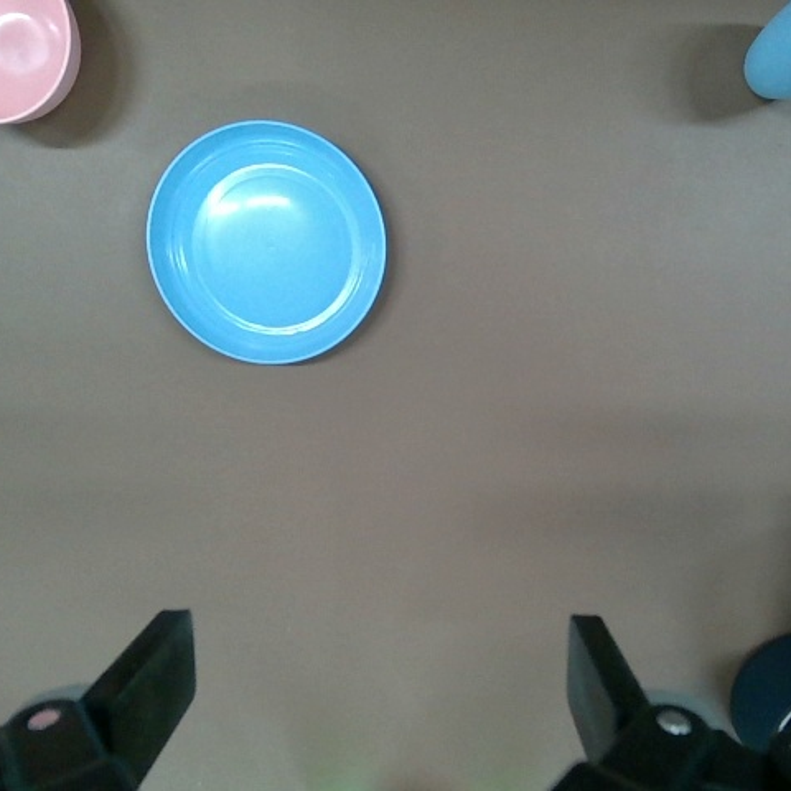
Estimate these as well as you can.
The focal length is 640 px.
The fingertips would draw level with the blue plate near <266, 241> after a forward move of 40.4 cm.
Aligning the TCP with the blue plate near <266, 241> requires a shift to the left.
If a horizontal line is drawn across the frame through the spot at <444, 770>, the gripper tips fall above it.
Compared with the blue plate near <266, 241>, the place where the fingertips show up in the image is lower.
